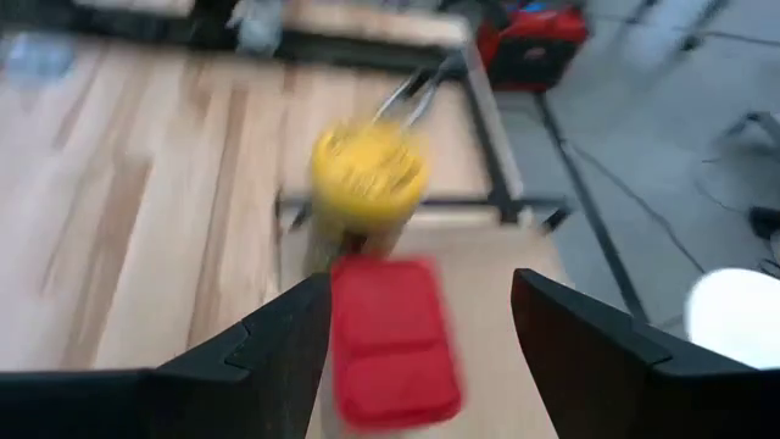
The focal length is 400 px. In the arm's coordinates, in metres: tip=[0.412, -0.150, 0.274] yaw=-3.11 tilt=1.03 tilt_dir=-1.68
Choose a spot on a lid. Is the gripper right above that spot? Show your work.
Lid: at (369, 166)
Where the gripper would land: (386, 348)
Offset right in the image ≈ -0.013 m
Offset up in the image ≈ 0.061 m
Image right, in the arm's axes = (cos(yaw), sin(yaw)) = (cos(-3.11), sin(-3.11)) = (-1.000, -0.032)
Image up, in the arm's axes = (-sin(yaw), cos(yaw)) = (0.032, -1.000)
Move = offset right · image right + offset up · image up = -0.013 · (-1.000, -0.032) + 0.061 · (0.032, -1.000) = (0.015, -0.061) m
Goal = tip + move = (0.412, -0.150) + (0.015, -0.061) = (0.427, -0.211) m
Distance to move = √(0.015² + (-0.061)²) = 0.063 m
Lined up (within 0.02 m)? 0.063 ≥ 0.02, so no
